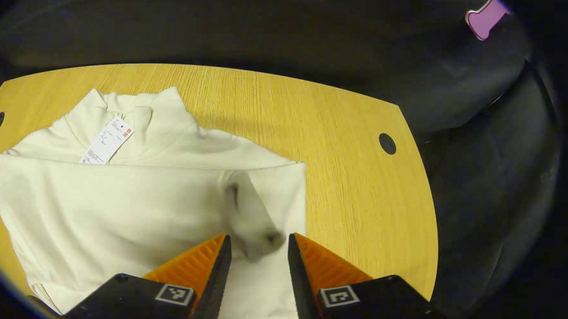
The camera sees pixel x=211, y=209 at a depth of 20 centimetres.
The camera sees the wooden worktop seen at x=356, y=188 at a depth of 30 centimetres.
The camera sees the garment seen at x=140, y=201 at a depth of 18 centimetres.
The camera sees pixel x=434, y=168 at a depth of 54 centimetres.
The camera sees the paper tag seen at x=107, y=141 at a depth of 19 centimetres.
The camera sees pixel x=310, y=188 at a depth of 27 centimetres.
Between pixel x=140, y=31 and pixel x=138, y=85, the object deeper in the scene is pixel x=138, y=85.
